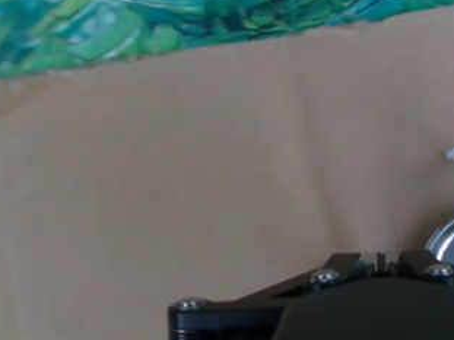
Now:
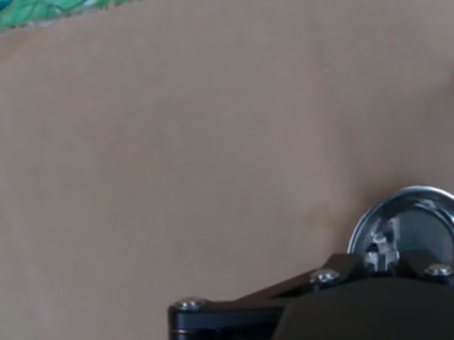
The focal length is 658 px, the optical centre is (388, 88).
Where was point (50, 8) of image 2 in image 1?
[71, 57]
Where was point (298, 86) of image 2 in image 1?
[305, 149]
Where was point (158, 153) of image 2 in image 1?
[165, 205]
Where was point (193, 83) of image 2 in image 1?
[204, 139]
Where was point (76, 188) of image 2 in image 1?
[83, 234]
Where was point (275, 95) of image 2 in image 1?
[282, 156]
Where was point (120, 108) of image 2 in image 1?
[132, 159]
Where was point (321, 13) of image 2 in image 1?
[334, 79]
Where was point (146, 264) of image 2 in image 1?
[144, 311]
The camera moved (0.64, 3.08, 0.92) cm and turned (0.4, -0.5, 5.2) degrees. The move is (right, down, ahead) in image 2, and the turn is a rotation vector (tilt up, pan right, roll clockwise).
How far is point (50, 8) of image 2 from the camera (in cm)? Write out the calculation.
Match in image 1: (71, 57)
Lens distortion: small
Without the rotation = (71, 57) rotated by (-0.4, 0.5, -5.2) degrees = (77, 90)
Parallax in y = 90 - 8 = 82 px
Pixels from centre = 90 - 88 = 2 px
Depth = (focal length * move down - pixels from centre * move ahead) / parallax = (658 * 3.08 - 2 * 0.92) / 82 = (2026.64 - 1.84) / 82 = 2024.8 / 82 = 24.7 cm
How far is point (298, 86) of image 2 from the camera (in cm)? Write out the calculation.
Match in image 1: (305, 149)
Lens distortion: small
Without the rotation = (305, 149) rotated by (-0.4, 0.5, -5.2) degrees = (317, 161)
Parallax in y = 161 - 86 = 75 px
Pixels from centre = 161 - 88 = 73 px
Depth = (focal length * move down - pixels from centre * move ahead) / parallax = (658 * 3.08 - 73 * 0.92) / 75 = (2026.64 - 67.16) / 75 = 1959.48 / 75 = 26.1 cm
